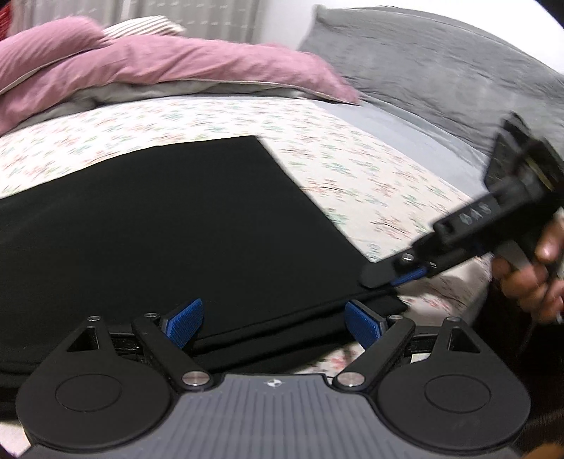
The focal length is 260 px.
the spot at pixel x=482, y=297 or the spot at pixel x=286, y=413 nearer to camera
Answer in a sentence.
The closer one is the spot at pixel x=286, y=413.
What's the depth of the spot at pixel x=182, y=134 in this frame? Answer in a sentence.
The spot at pixel x=182, y=134 sits about 38.6 cm away.
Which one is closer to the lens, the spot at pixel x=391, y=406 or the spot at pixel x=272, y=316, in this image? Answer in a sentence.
I'd say the spot at pixel x=391, y=406.
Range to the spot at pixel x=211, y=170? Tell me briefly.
Somewhere near 26.8 cm.
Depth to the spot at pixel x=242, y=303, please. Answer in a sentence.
I'd estimate 15.9 cm.
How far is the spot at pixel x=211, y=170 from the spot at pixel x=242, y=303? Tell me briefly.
Somewhere around 16.6 cm.
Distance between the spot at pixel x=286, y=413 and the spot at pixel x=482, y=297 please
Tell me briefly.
Approximately 27.2 cm.
